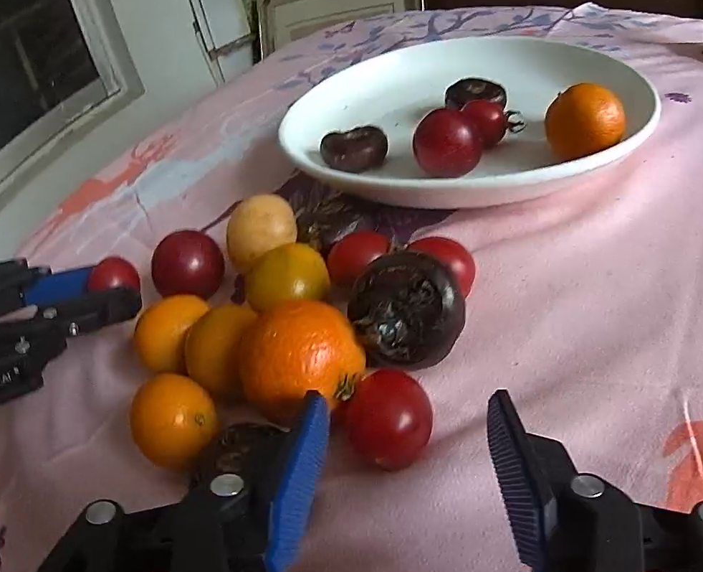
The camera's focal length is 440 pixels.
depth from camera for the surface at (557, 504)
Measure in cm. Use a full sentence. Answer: The distance between the lens and the surface at (557, 504) is 6.7 cm.
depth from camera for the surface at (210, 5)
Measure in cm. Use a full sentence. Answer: The distance between the lens and the surface at (210, 5) is 129.7 cm.
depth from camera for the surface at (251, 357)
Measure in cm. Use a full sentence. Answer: The distance between the lens and the surface at (251, 357) is 13.8 cm.
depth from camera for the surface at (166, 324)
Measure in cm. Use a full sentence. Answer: The distance between the lens and the surface at (166, 324) is 18.0 cm.
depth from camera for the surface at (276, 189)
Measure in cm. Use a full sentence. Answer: The distance between the lens and the surface at (276, 189) is 30.2 cm.
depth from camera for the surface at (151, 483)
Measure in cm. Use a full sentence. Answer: The distance between the lens and the surface at (151, 483) is 15.3 cm.
